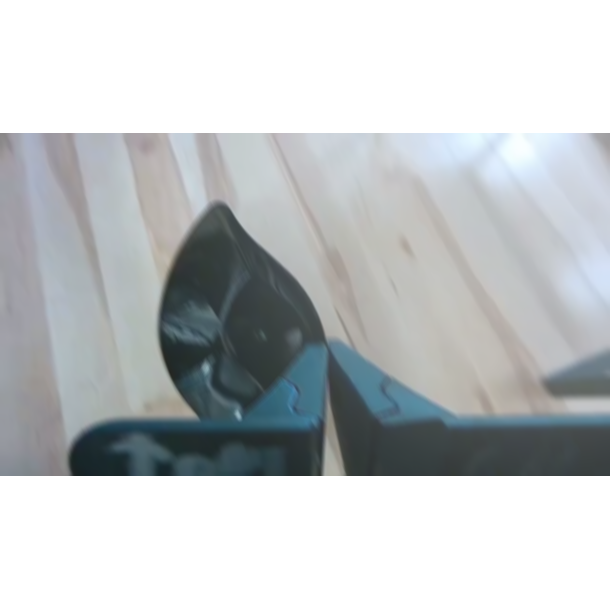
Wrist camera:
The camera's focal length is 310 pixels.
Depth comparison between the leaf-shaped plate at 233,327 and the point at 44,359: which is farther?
point at 44,359
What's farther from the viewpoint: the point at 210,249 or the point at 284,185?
point at 284,185
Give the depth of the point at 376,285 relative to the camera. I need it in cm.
26.7
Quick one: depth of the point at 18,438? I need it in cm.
21.9
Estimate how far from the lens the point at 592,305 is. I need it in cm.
27.1
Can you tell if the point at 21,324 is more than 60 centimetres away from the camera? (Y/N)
N
